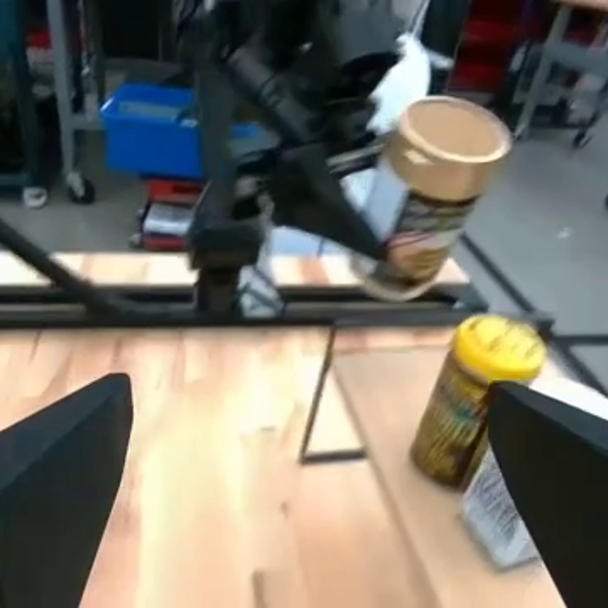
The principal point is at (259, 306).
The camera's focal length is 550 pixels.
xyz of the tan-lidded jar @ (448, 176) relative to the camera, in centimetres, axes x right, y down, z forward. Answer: (9.5, -6.7, 27.7)
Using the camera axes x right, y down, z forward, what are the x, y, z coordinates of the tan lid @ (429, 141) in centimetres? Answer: (9.3, -9.2, 30.1)
